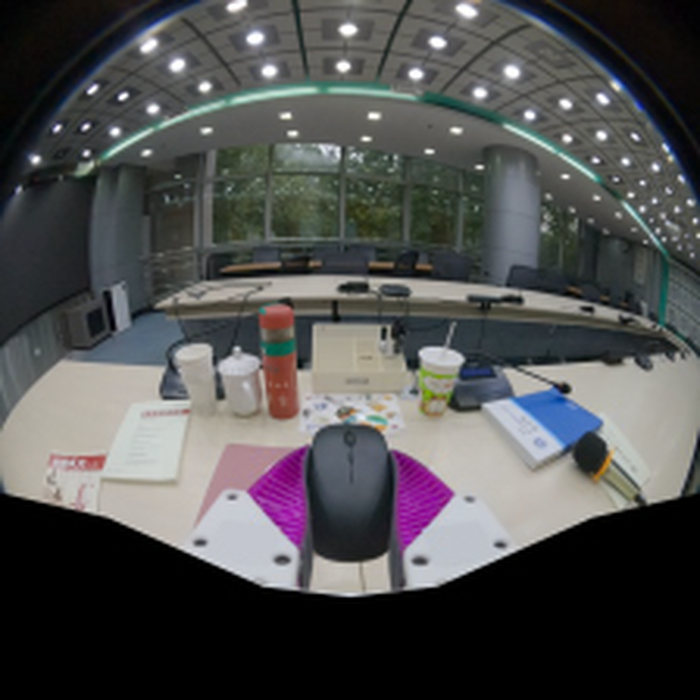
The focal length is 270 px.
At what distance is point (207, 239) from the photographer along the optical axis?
4405 millimetres

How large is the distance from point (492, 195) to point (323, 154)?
10.088 feet

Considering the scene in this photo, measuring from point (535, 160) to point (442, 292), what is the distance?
12.082ft

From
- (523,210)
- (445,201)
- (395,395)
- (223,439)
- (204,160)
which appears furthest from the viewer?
(445,201)

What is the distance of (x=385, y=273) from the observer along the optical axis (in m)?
3.719

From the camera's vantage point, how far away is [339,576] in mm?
239

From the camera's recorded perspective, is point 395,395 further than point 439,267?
No

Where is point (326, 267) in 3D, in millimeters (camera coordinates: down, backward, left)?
(-817, -2642, 238)

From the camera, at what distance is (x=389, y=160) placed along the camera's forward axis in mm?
4382

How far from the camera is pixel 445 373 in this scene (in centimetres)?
49.5

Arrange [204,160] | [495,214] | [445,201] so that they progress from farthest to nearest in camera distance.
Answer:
[445,201] > [204,160] > [495,214]

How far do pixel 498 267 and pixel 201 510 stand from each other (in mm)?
4360

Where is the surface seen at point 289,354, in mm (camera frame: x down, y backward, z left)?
(10, -496, 113)

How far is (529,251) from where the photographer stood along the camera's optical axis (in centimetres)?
325.7

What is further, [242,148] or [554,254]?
[554,254]

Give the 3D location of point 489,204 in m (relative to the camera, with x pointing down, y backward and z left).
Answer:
(-2.288, -3.475, -2.195)

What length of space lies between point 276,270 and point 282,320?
3450 mm

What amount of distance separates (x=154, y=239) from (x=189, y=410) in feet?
17.981

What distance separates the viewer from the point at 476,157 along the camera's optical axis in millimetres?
3696

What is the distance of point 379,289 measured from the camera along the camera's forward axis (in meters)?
1.702

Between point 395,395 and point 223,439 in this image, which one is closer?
point 223,439

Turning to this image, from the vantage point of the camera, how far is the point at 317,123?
305.3 centimetres

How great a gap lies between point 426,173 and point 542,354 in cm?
420.2
